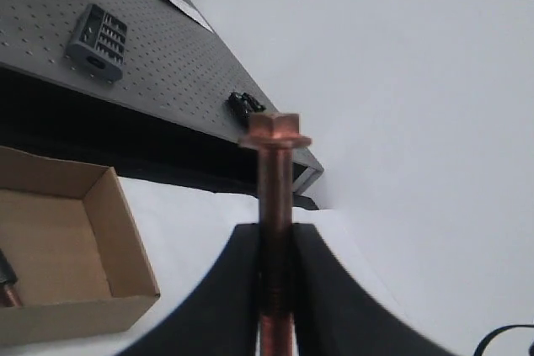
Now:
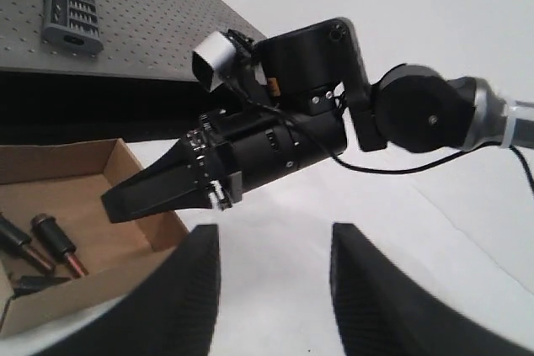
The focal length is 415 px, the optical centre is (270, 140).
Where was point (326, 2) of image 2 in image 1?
[342, 91]
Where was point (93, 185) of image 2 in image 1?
[69, 210]
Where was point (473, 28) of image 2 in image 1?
[480, 149]
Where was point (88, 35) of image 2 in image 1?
[110, 61]
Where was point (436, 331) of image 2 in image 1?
on the gripper
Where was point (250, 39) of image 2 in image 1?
[262, 107]
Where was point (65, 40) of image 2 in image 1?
[87, 60]
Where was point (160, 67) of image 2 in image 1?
[171, 110]
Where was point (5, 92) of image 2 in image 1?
[11, 93]
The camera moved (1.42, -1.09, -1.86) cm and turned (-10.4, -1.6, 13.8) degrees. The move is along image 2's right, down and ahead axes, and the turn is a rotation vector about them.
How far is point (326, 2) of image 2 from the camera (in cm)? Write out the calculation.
In image 1: (342, 91)
Lens distortion: small
With the camera's turn undone = (342, 91) rotated by (10.4, 1.6, -13.8) degrees = (333, -6)
Shift in y = -6 − 2 = -8 px, too small to triangulate
Depth ≈ 92.0 cm
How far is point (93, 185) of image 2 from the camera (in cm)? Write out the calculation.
In image 1: (69, 210)
Lens distortion: small
With the camera's turn undone = (69, 210) rotated by (10.4, 1.6, -13.8) degrees = (100, 177)
Shift in y = 177 − 185 = -8 px, too small to triangulate
Depth ≈ 43.7 cm
